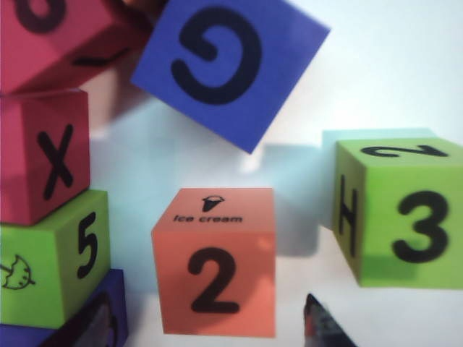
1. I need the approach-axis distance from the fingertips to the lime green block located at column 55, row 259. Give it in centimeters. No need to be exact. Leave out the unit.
4
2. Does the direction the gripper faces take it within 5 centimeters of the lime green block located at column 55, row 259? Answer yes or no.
No
